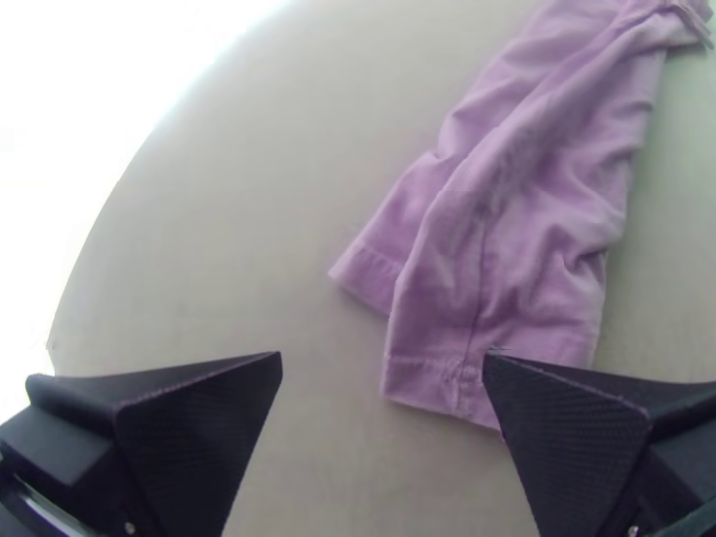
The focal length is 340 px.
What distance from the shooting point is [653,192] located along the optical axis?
14.6cm

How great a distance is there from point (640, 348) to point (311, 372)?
0.580 feet

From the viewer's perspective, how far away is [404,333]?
0.140 meters

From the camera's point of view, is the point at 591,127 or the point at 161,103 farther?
the point at 161,103

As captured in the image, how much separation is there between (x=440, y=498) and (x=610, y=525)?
11.9cm

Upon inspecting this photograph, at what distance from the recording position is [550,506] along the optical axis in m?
0.060

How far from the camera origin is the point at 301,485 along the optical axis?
15.9cm

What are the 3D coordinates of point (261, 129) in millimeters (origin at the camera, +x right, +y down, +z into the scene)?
(-75, -106, 240)

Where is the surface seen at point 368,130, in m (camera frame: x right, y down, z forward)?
(0.006, -0.090, 0.211)

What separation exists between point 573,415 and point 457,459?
106 mm

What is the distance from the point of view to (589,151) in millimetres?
141

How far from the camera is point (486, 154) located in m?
0.136

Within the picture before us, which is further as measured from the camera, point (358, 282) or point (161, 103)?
point (161, 103)

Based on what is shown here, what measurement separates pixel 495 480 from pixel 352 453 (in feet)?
0.242

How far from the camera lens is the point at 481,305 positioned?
5.20 inches

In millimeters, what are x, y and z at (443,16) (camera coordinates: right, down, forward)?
(69, -218, 231)

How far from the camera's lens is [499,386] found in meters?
0.092

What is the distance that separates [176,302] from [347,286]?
5.12 inches

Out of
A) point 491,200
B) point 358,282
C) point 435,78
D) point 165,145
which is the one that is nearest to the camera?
point 491,200

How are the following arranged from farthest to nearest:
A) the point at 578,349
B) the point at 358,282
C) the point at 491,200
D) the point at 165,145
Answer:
the point at 165,145
the point at 358,282
the point at 491,200
the point at 578,349

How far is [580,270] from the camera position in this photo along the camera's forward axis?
0.121m

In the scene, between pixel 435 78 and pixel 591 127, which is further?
pixel 435 78

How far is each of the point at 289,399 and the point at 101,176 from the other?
40.2 cm
